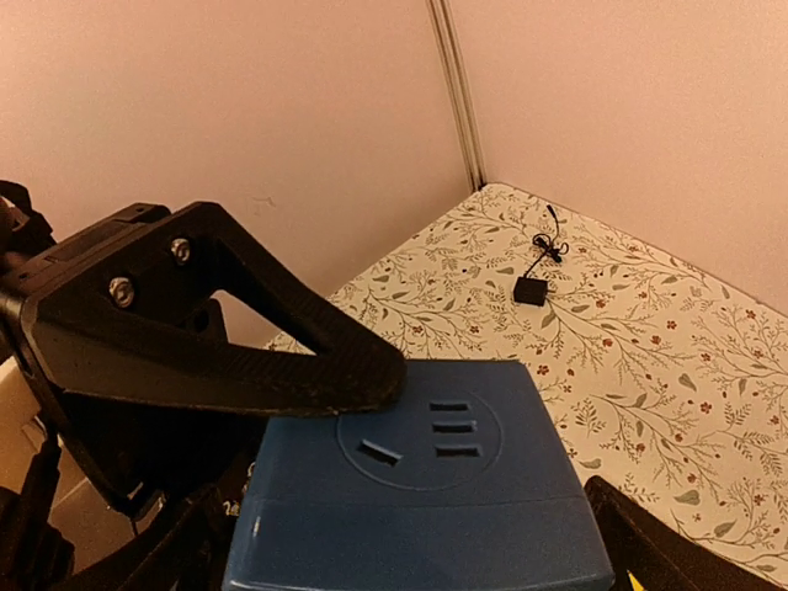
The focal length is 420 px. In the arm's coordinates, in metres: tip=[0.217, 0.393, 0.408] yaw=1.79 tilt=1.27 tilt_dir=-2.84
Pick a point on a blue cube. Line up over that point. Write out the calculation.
Blue cube: at (431, 494)
Where the gripper would land: (400, 509)
Offset right in the image ~ 0.013 m
Offset up in the image ~ -0.007 m (measured in the arm's xy plane; from this camera angle, the point appears above the landing spot)
Image right, in the arm's axes = (cos(yaw), sin(yaw)) = (cos(1.79), sin(1.79)) = (-0.217, 0.976)
Image up, in the arm's axes = (-sin(yaw), cos(yaw)) = (-0.976, -0.217)
Move = offset right * image right + offset up * image up = 0.013 * (-0.217, 0.976) + (-0.007) * (-0.976, -0.217) = (0.004, 0.014) m
New position = tip + move = (0.217, 0.393) + (0.004, 0.014) = (0.221, 0.407) m
Distance to move = sqrt(0.004**2 + 0.014**2) = 0.015 m
Lined up before the move (within 0.02 m)? 0.015 < 0.02, so yes
